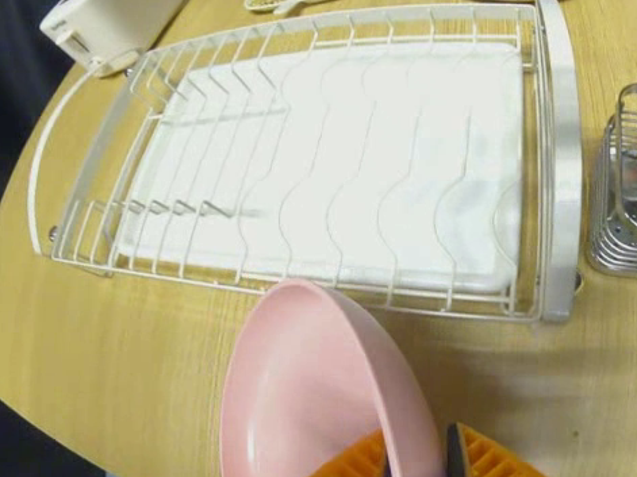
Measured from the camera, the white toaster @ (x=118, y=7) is 0.46 metres away.
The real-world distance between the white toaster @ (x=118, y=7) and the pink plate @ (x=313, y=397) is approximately 0.57 metres.
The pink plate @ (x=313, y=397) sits 0.20 metres from the camera.
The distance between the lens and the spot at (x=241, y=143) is 0.38 metres.
